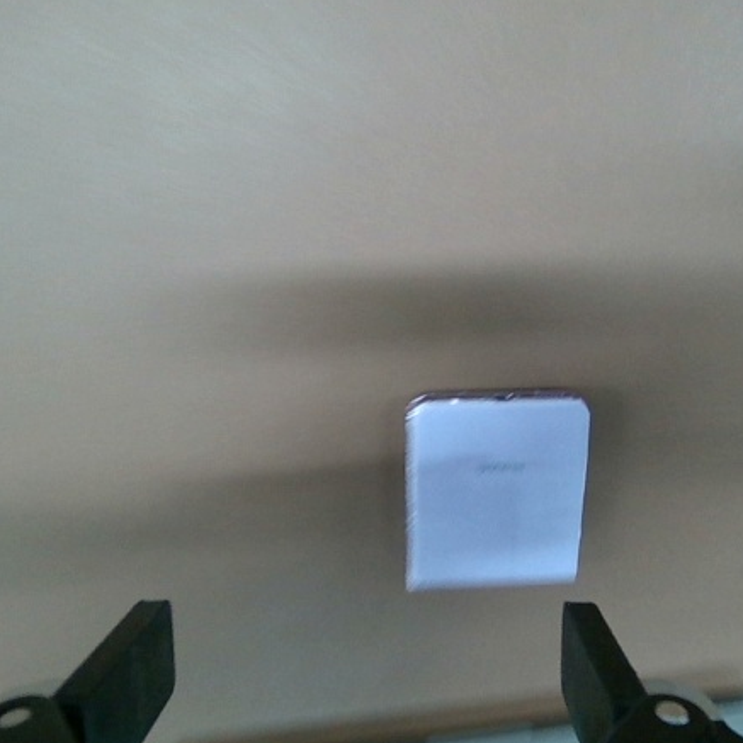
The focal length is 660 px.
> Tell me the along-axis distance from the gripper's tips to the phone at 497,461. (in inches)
3.9 in
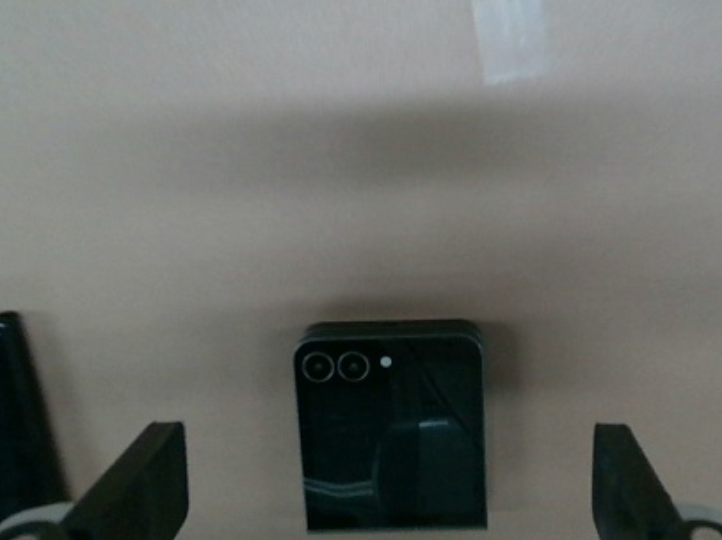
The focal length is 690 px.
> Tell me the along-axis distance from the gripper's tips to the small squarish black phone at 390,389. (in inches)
3.5 in
